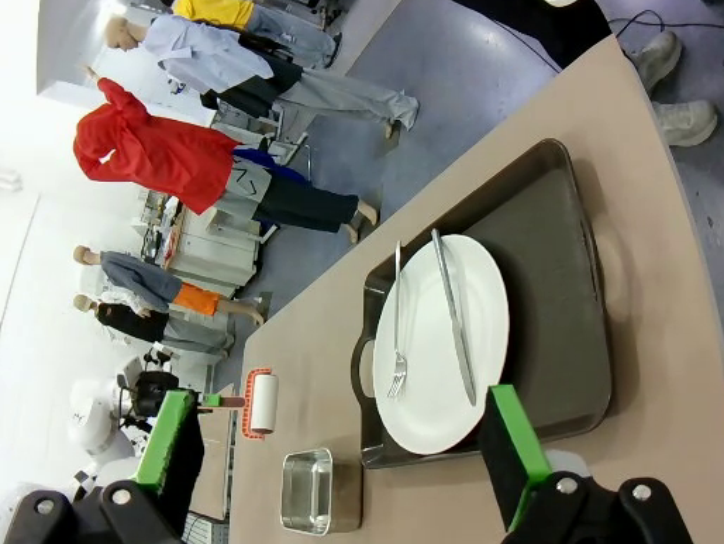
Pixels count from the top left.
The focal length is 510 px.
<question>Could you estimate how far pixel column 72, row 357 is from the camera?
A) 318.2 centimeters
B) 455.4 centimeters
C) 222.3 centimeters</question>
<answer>B) 455.4 centimeters</answer>
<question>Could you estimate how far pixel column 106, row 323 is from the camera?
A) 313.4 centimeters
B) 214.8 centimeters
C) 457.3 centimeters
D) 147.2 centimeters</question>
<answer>C) 457.3 centimeters</answer>
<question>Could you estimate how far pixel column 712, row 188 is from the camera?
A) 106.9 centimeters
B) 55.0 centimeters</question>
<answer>A) 106.9 centimeters</answer>
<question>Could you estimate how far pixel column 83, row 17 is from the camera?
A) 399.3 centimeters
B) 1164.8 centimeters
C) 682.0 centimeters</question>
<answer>A) 399.3 centimeters</answer>
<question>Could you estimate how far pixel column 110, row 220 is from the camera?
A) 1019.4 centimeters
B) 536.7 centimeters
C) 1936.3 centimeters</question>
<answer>B) 536.7 centimeters</answer>
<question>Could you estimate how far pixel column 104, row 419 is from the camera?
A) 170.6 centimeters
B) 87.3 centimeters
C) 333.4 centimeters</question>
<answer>B) 87.3 centimeters</answer>
